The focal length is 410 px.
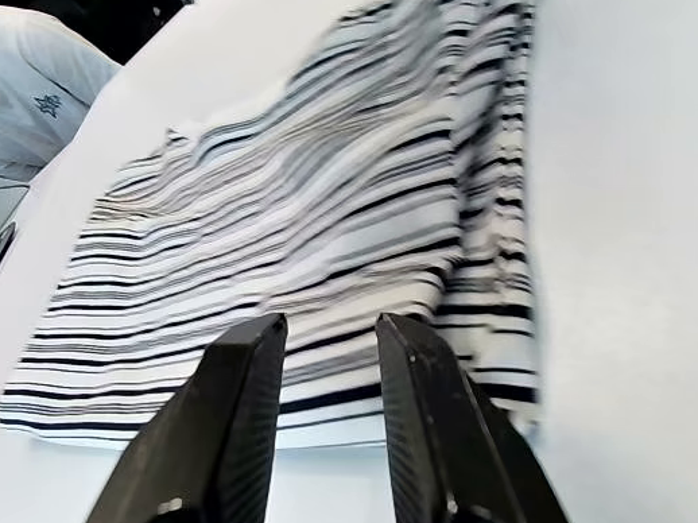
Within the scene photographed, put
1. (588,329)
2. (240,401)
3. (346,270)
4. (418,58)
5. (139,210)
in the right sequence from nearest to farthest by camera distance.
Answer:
(240,401)
(588,329)
(346,270)
(418,58)
(139,210)

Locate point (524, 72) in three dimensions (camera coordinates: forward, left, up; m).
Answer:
(0.182, -0.074, 0.079)

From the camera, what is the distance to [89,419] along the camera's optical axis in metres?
0.22

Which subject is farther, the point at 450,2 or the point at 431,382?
the point at 450,2

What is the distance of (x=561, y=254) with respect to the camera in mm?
132

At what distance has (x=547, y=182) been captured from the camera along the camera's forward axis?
149 mm

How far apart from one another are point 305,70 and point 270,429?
23.4 centimetres

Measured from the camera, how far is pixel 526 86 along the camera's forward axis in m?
0.18

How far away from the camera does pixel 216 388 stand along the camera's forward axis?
6.5cm

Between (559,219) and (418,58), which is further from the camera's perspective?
(418,58)

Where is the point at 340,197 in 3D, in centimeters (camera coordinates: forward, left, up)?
(17.8, 0.4, 2.7)

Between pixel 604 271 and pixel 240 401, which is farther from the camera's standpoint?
pixel 604 271

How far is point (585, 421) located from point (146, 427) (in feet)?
0.34

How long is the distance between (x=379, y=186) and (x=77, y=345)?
0.24 meters

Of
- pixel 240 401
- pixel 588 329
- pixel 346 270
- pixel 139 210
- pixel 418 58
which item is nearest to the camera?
pixel 240 401

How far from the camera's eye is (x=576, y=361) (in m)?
0.11

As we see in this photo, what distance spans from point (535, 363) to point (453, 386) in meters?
0.06

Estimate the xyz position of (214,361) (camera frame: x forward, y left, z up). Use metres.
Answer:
(0.071, 0.024, -0.018)

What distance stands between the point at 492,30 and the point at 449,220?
0.11m

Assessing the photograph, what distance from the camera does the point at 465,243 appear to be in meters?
0.15

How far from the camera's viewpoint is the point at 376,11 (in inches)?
9.64

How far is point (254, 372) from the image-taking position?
0.226 ft

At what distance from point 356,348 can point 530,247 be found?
6.7 centimetres
